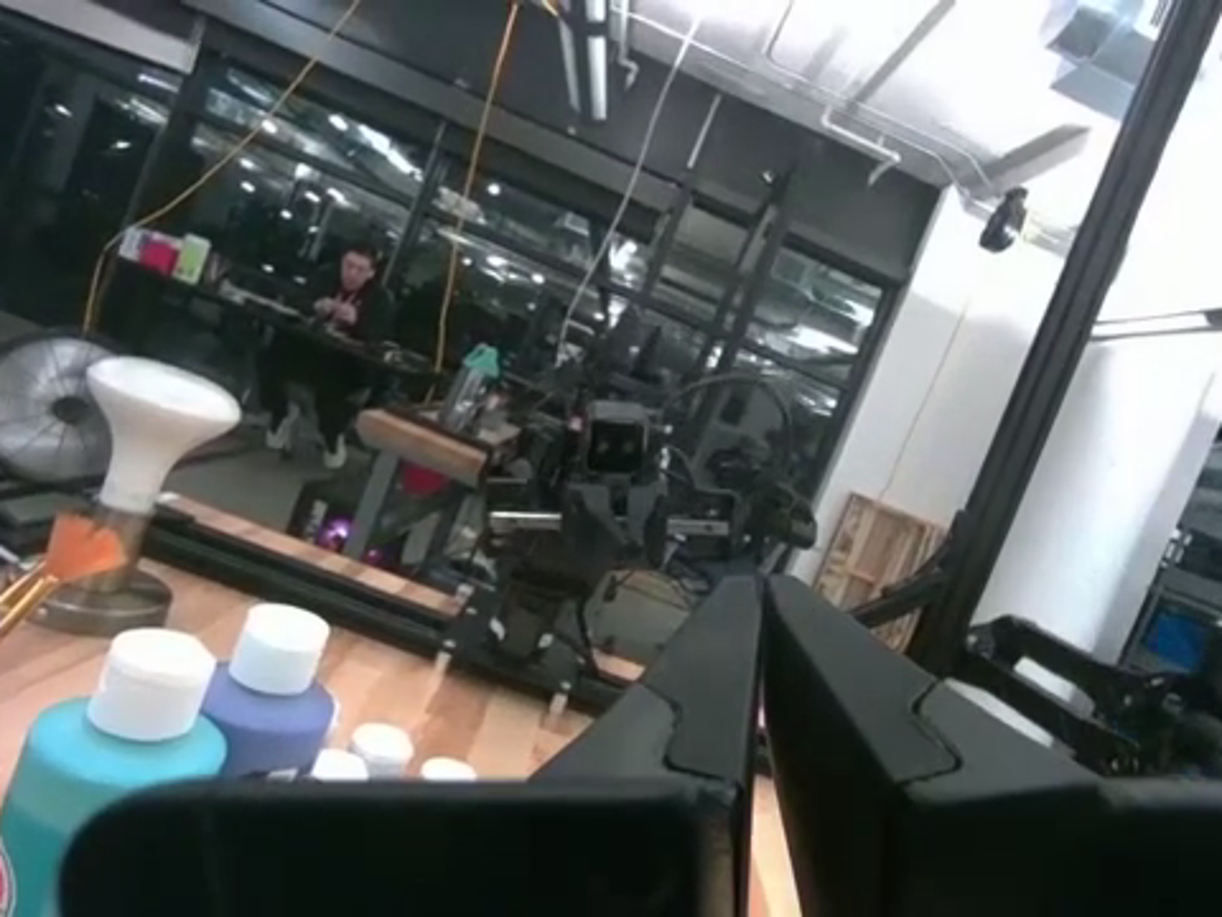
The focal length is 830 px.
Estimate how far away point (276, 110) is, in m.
3.734
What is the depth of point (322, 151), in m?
3.755
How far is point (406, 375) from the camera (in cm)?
365.6
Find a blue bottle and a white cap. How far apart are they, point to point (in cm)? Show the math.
Blue bottle: at (120, 739), depth ≈ 24.3 cm
White cap: at (161, 663), depth ≈ 24.2 cm
Difference across the image ≈ 2.7 cm
Depth difference = 24.3 − 24.2 = 0.1 cm
Straight-line distance = √(difference across the image² + depth difference²) = √(2.7² + 0.1²) = 2.7 cm
